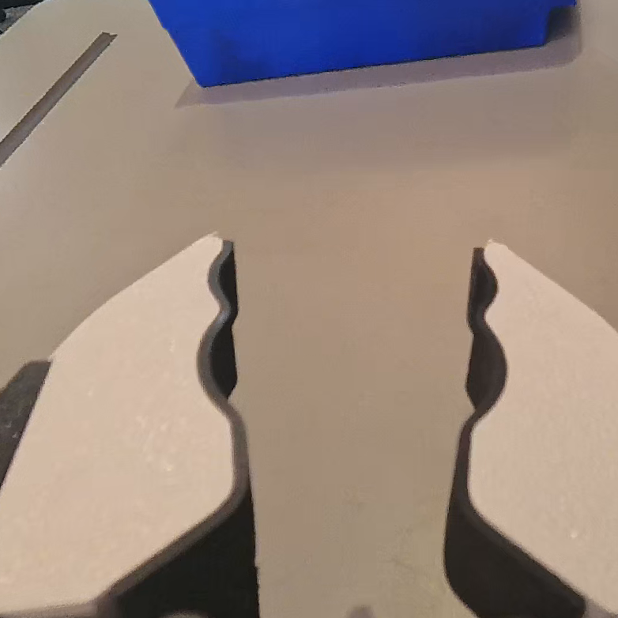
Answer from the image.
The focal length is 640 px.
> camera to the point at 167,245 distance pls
The range from the camera to the point at 167,245 is 37.8 cm.
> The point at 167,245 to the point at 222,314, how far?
The vector from the point at 167,245 to the point at 222,314 has a length of 28.7 cm.
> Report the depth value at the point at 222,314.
In camera coordinates, the point at 222,314 has a depth of 10.2 cm.
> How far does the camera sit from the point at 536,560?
The camera sees the point at 536,560 at a depth of 6.6 cm.
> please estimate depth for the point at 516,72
From the viewpoint of this photo, the point at 516,72 is 40.0 cm away.
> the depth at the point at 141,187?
Along the camera's viewing axis, the point at 141,187 is 43.1 cm out.
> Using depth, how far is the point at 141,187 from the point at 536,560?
The estimated distance from the point at 536,560 to the point at 141,187 is 40.4 cm.
